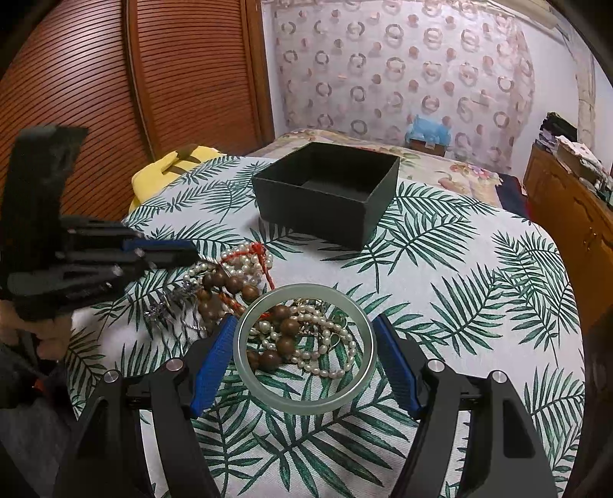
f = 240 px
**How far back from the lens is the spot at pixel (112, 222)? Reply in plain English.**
Maybe 15.1 cm.

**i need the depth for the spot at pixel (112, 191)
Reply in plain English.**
Roughly 65.7 cm.

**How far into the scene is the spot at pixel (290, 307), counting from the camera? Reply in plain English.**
17.6 cm.

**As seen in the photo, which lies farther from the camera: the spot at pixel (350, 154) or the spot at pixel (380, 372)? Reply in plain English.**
The spot at pixel (350, 154) is farther.

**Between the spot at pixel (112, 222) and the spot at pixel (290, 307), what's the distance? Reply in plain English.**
Roughly 17.1 cm in a straight line.

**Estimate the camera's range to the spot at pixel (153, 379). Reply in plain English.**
The camera is 6.1 cm from the spot at pixel (153, 379).

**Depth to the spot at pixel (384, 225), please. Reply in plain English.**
It's roughly 25.2 cm from the lens.

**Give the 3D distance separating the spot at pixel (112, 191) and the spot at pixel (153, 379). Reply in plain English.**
96.4 cm

